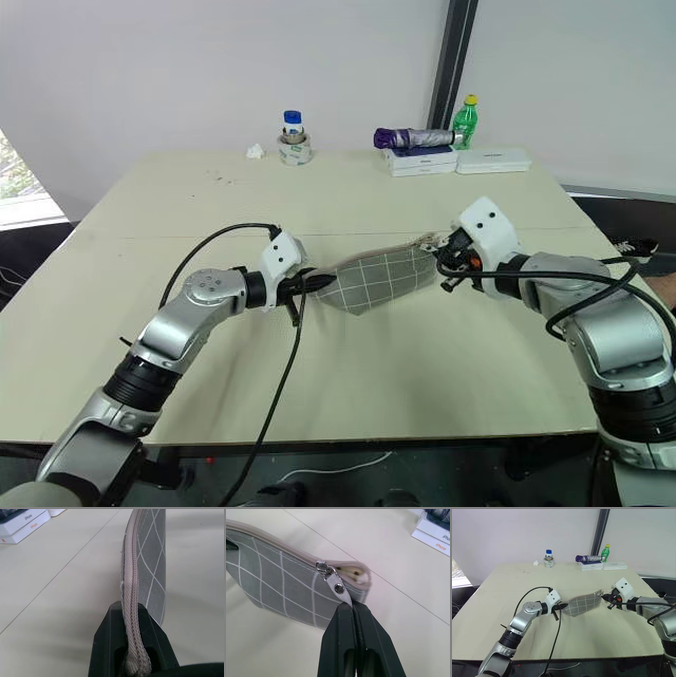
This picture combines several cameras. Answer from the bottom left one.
Operator: How far back from the lens is the spot at pixel (165, 653), in centimetres?
Robot: 5.5
Operator: How far back from the lens is the beige zipper tape at (131, 589), in centimetres?
Robot: 6.6
Operator: Camera-wise, the spot at pixel (148, 569) or the spot at pixel (128, 614), which is closer?
Robot: spot at pixel (128, 614)
Operator: Which object lies further away from the lens, the spot at pixel (150, 568) or the spot at pixel (141, 607)?
Robot: spot at pixel (150, 568)
Operator: which one is more distant the spot at pixel (82, 559) or the spot at pixel (141, 627)
Robot: spot at pixel (82, 559)
Operator: How far would I have to move to get from the spot at pixel (128, 614) to the beige zipper tape at (131, 589) in a straight line, in centimetres?
Robot: 1.2
